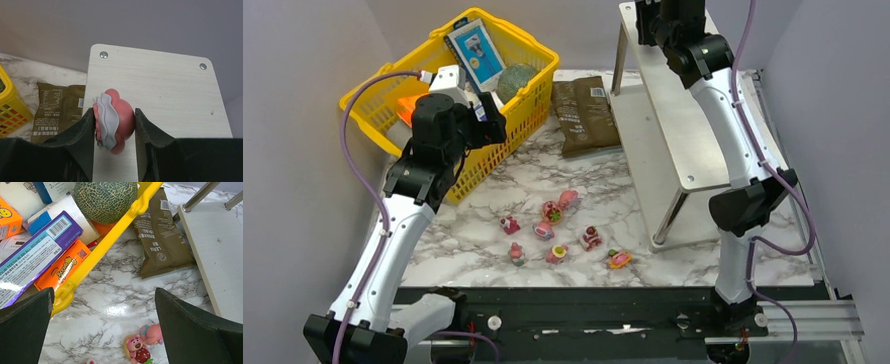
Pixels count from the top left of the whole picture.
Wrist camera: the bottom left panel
Where along the depth axis is the melon located at column 106, row 189, counting from the camera in inches? Round it.
Answer: 12
Does reaching the pink bear toy located at column 137, row 349 mean moving the hand left or right?
Answer: right
Moving forward 0.9 inches along where it's aimed, does the hand stay short of the pink bear toy located at column 137, row 349?
Answer: Yes.
